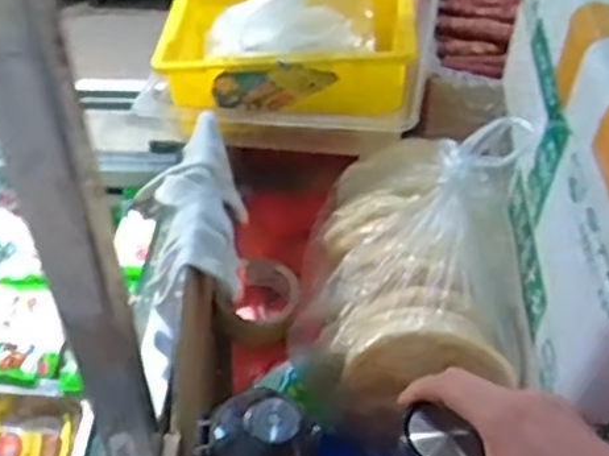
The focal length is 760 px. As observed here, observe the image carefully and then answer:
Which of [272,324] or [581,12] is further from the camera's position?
[272,324]

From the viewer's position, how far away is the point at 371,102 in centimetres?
85.7

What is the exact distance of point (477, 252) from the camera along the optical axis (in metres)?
0.730

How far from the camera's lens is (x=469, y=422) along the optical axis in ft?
1.695

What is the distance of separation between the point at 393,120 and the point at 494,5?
1.390 feet

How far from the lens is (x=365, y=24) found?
3.134 ft

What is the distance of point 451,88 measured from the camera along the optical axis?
0.962m

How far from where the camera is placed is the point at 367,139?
84.0cm

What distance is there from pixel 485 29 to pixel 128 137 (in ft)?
1.918

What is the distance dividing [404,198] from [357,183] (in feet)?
0.217

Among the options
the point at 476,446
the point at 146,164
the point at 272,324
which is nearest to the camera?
the point at 476,446

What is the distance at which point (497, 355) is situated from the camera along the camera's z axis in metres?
0.667

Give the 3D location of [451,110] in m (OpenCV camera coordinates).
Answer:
(0.177, -0.146, 0.960)

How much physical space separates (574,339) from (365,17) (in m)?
0.515

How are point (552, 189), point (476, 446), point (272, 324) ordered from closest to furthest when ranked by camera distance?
point (476, 446) → point (552, 189) → point (272, 324)

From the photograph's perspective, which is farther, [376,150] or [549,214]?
[376,150]

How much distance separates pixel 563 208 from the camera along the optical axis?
62.6 cm

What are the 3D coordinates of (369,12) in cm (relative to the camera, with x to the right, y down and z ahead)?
(7.8, -26.5, 93.9)

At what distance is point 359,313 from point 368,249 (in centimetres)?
6.5

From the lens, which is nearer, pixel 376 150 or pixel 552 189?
pixel 552 189

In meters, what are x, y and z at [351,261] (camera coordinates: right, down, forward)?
(0.042, 0.031, 0.729)

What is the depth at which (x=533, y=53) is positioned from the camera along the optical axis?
75.4 centimetres

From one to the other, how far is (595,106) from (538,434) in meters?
0.237
